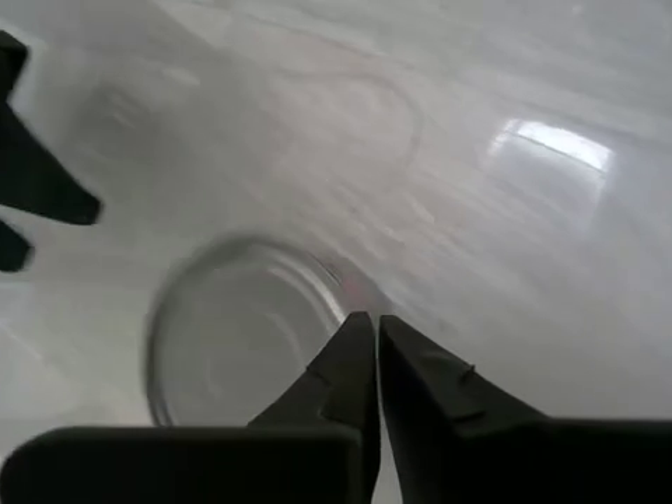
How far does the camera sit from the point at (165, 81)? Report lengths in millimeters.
208 millimeters

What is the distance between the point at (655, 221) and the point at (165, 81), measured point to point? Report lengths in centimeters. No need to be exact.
20 centimeters

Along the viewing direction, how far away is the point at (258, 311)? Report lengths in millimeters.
179 millimeters

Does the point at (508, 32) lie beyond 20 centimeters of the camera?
no

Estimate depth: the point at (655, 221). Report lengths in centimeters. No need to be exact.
13 centimeters

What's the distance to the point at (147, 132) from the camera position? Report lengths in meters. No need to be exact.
0.21 meters

